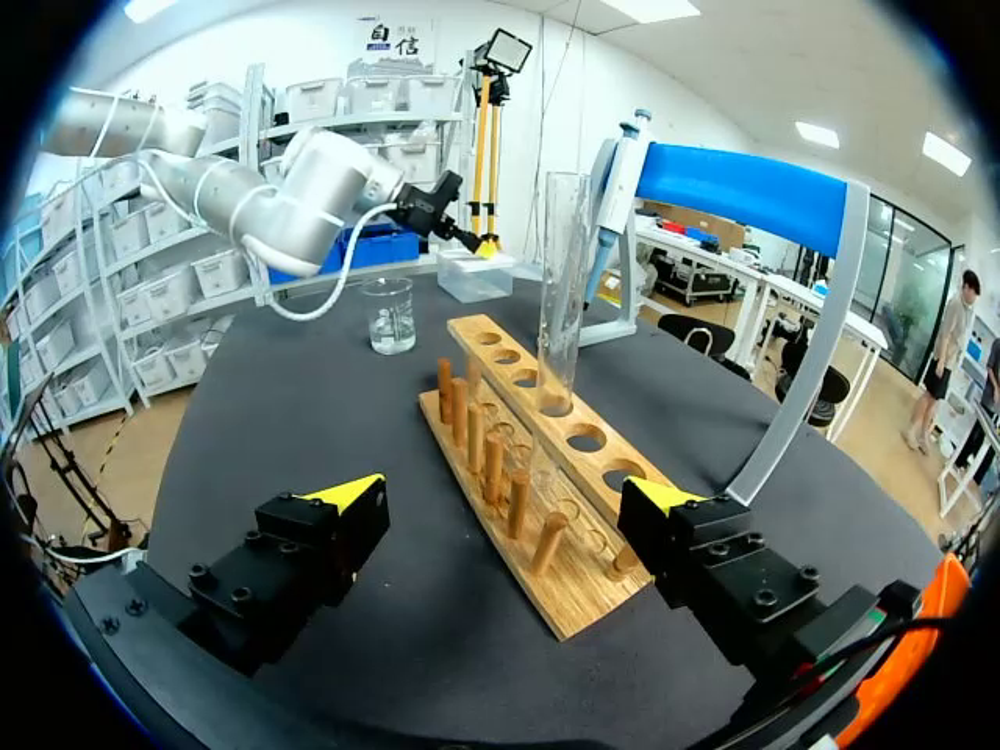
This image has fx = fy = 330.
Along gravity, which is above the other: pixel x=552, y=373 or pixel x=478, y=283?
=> pixel x=552, y=373
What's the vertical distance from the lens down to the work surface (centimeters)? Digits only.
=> 20.2
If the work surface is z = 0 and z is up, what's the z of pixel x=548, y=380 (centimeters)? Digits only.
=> 10.6
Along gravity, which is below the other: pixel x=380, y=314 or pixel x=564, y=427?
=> pixel x=380, y=314
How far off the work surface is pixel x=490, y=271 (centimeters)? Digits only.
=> 5.1
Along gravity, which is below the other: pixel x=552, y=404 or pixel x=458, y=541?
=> pixel x=458, y=541
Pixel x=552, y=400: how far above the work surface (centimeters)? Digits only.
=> 9.4
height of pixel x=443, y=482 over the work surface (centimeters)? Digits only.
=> 0.0
